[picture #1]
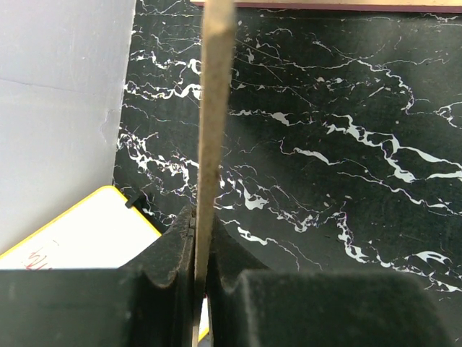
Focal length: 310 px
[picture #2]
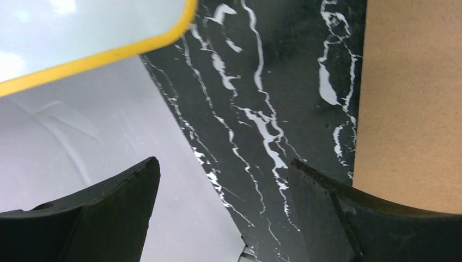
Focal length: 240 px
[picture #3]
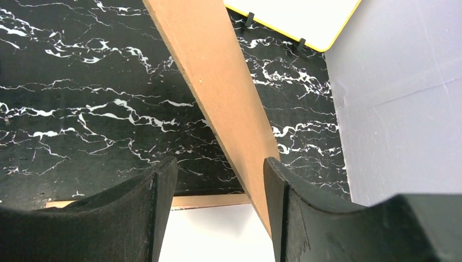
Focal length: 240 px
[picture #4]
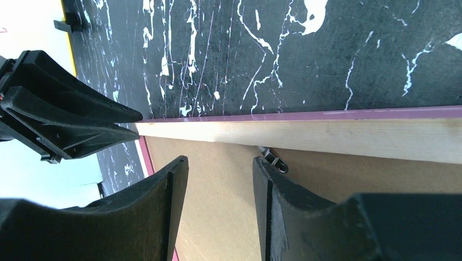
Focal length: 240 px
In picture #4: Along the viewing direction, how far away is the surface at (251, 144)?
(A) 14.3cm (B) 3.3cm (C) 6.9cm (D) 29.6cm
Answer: A
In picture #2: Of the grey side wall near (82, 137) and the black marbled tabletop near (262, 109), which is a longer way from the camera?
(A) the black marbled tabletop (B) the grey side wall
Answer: B
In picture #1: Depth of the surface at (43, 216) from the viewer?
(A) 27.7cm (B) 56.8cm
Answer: B
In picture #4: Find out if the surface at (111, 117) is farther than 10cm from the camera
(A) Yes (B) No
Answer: A
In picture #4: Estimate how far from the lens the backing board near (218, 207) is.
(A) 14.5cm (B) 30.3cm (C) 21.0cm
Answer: C
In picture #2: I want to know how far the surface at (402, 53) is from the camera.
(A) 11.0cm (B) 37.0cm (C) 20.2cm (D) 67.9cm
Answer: A
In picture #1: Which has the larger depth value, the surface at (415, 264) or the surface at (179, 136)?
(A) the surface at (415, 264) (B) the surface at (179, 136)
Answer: B
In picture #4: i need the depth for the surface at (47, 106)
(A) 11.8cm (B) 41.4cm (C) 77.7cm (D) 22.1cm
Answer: D
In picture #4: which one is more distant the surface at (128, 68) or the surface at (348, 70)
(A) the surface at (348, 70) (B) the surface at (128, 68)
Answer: B
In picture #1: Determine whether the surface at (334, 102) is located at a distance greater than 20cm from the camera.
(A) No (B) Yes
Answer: B
